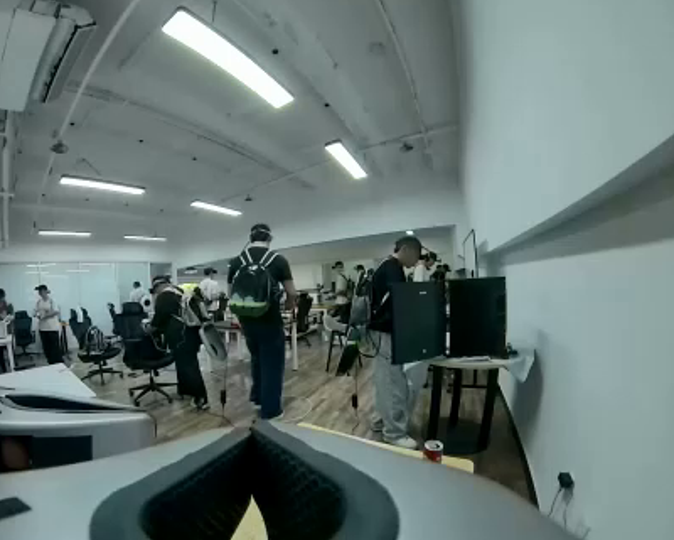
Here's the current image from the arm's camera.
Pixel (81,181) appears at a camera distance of 206.6 cm.
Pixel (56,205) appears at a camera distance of 337.4 cm.
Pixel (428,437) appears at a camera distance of 179.9 cm.
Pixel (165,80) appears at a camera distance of 190.9 cm.
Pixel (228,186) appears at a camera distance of 498.9 cm.
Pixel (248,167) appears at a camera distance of 439.6 cm.
